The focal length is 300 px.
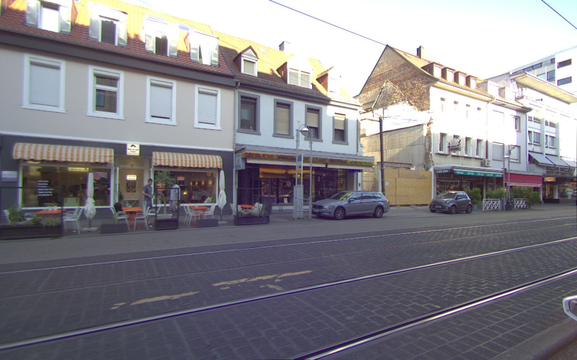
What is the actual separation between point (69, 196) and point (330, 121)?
15.2 meters

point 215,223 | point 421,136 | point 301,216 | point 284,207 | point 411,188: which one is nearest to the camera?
point 215,223

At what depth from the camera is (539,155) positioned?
36.2 metres

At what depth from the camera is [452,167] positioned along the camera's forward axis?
24503 millimetres

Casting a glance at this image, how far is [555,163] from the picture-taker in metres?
36.8

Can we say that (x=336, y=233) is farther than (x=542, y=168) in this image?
No

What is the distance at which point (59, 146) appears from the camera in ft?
40.5

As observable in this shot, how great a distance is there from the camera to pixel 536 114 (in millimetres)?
37357

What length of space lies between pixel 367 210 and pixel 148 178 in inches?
432

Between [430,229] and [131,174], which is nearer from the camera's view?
[430,229]

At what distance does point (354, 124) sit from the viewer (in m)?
21.3

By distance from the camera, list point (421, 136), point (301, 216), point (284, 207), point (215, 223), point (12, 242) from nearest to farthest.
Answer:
1. point (12, 242)
2. point (215, 223)
3. point (301, 216)
4. point (284, 207)
5. point (421, 136)

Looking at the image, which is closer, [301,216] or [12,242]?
[12,242]

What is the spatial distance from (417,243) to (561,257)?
2821 millimetres

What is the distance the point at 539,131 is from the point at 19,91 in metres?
49.2

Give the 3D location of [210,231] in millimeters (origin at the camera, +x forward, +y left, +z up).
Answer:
(9983, 2707, -1612)

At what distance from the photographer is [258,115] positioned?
57.4 ft

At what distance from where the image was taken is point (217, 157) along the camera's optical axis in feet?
51.6

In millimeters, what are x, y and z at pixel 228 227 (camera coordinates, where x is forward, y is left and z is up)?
(10771, 2260, -1582)

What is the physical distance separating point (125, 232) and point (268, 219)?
571 cm

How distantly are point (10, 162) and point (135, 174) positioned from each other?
5.06 meters

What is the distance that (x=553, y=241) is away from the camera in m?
7.99

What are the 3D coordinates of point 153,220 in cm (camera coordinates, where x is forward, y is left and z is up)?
(1234, 574, -156)
